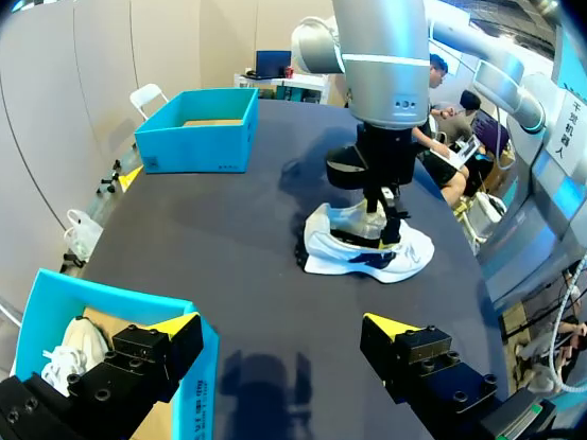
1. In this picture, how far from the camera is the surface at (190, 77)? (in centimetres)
211.7
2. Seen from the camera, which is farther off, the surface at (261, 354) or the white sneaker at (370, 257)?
white sneaker at (370, 257)
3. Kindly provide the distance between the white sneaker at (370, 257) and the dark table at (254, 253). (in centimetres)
21.2
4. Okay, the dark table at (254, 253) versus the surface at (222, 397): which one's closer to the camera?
surface at (222, 397)
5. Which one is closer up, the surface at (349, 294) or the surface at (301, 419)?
surface at (301, 419)
